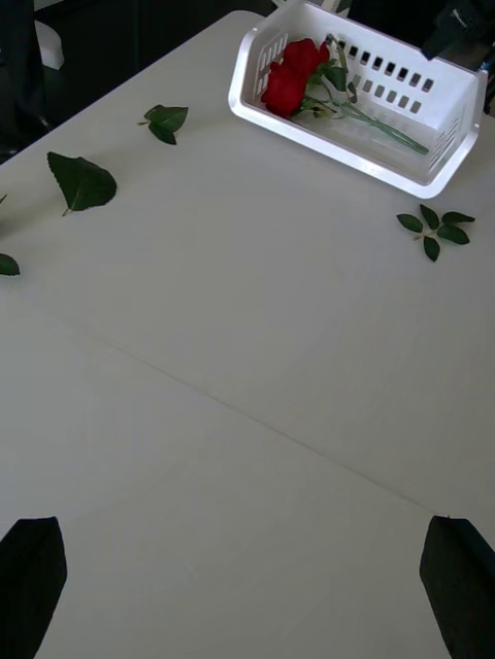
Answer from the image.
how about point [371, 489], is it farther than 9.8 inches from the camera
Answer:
Yes.
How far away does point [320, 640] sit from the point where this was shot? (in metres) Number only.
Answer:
0.317
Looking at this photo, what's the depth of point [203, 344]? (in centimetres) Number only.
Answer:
43.7
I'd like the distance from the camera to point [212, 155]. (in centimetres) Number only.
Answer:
61.2
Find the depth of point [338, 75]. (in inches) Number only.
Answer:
27.7
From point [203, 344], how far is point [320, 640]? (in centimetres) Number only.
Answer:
28.1
